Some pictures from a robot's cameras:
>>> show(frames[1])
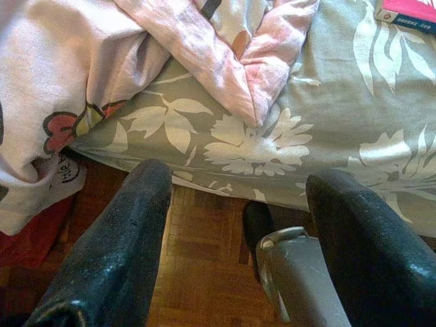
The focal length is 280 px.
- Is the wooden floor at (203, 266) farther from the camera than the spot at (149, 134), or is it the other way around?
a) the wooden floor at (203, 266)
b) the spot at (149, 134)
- a
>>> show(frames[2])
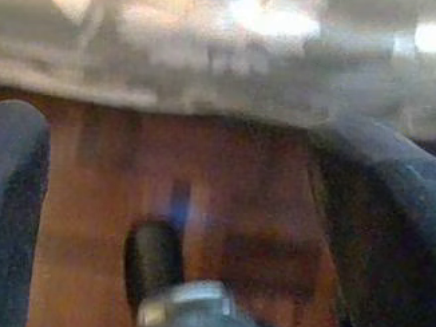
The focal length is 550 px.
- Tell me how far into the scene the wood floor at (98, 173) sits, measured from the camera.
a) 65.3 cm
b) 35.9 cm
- a
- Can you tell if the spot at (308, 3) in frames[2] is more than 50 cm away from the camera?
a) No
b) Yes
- a
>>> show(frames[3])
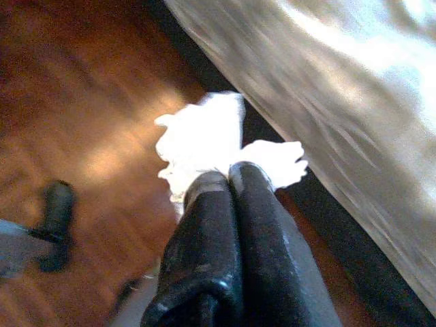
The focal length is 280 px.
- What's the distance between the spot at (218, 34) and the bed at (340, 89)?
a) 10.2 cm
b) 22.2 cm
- b
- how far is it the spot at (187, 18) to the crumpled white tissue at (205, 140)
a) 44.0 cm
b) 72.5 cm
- a
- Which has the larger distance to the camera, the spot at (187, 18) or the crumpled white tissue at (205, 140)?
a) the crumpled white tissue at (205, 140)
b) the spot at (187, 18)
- b
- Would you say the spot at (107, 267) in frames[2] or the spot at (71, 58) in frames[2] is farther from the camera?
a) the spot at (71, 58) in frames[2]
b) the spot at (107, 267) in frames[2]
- b
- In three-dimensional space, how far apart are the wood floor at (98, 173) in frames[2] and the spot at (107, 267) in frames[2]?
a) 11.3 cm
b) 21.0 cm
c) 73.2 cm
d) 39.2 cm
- a
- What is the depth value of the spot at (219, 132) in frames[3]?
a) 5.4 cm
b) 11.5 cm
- b
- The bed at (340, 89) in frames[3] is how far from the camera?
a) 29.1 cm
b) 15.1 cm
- a
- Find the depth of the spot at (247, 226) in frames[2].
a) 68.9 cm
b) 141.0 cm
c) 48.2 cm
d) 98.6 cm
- a
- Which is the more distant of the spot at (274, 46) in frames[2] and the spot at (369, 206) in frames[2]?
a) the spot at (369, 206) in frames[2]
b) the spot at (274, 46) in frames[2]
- b
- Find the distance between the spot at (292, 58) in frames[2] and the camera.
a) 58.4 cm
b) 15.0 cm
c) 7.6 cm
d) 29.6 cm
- d
